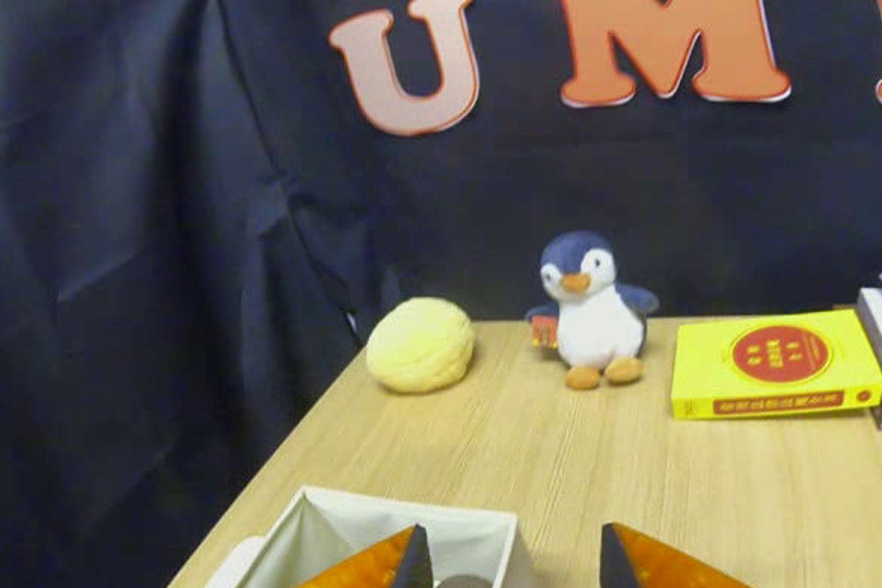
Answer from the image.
1. How wide does the yellow round plush bun measure?
about 15.7cm
2. Guess how far the penguin plush is from the lens.
about 66.0cm
3. What distance separates the penguin plush at x=597, y=311 from the storage box at x=330, y=522?
about 44.9cm
